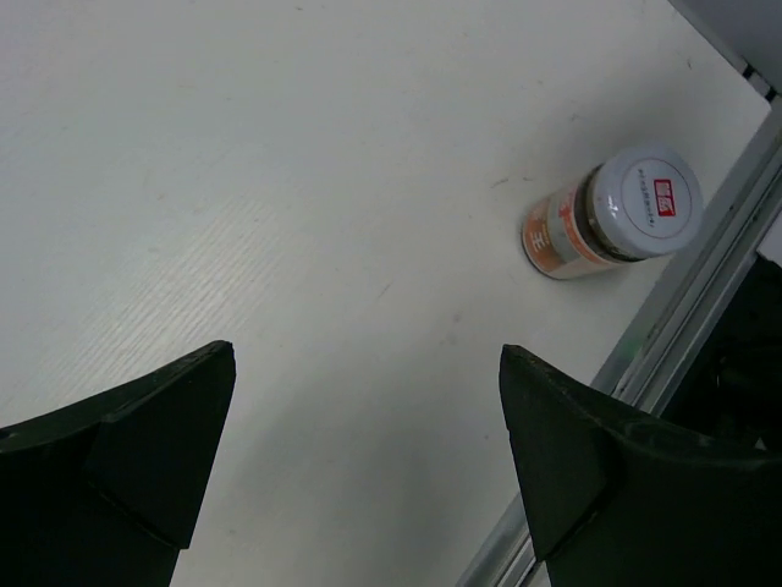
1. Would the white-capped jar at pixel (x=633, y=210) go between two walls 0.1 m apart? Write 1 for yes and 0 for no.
1
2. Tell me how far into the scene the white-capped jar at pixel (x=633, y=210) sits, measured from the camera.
about 0.250 m
